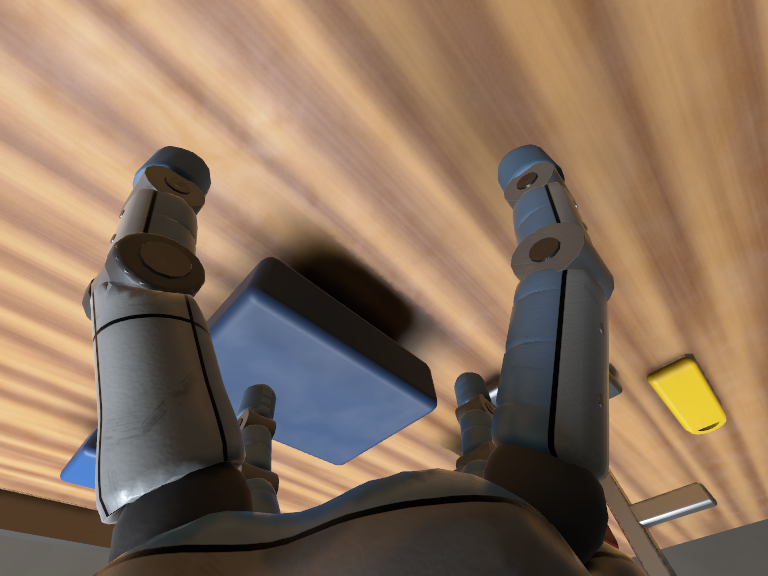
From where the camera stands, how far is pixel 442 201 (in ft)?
0.761

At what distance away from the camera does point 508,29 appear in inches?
6.96

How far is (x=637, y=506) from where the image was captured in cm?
24.6

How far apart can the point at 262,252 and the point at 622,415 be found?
1.610 feet

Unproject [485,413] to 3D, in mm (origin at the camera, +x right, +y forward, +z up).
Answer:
(43, 130, -53)

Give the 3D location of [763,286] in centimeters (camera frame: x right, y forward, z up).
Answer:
(36.7, 29.9, 0.1)

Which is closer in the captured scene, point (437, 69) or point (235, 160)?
point (437, 69)

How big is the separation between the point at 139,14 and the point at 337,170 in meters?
0.127

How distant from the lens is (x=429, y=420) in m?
0.394

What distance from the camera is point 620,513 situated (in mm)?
250

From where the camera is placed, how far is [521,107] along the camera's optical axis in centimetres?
20.0

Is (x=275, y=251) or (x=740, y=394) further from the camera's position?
(x=740, y=394)

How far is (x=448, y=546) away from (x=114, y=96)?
265 millimetres

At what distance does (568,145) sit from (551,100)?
34 millimetres

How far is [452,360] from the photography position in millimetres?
333

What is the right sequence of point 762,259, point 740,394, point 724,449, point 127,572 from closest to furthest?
point 127,572, point 762,259, point 740,394, point 724,449

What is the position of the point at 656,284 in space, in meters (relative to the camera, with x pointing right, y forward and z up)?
(0.255, 0.290, 0.003)

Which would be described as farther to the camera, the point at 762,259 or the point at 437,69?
the point at 762,259

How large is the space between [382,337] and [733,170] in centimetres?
29.4

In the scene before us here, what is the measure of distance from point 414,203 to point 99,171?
0.214 metres

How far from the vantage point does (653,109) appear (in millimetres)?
205

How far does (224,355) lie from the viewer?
20.6 centimetres

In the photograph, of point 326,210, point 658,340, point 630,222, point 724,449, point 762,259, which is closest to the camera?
point 326,210
